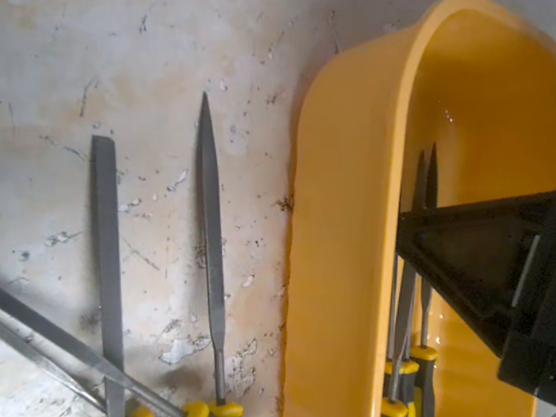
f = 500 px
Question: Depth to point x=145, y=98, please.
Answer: ~7.4 inches

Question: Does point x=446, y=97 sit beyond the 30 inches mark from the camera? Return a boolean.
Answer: False

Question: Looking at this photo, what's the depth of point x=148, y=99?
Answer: ~7.5 inches

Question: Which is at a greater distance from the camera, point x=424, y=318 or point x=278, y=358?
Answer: Point x=424, y=318

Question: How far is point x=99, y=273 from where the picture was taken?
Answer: ~7.0 inches

